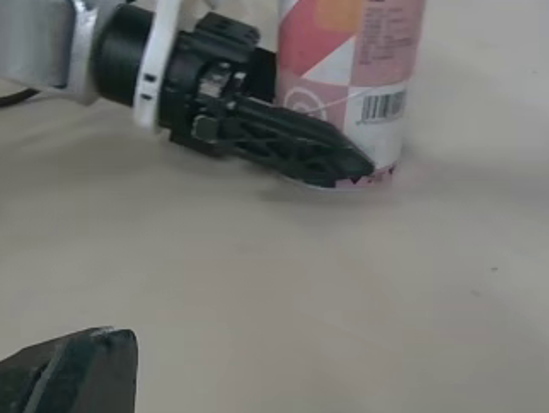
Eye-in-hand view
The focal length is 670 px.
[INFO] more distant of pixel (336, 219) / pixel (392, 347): pixel (336, 219)
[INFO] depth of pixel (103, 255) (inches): 10.4
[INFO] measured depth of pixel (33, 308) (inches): 9.1
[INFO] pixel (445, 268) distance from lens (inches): 10.5
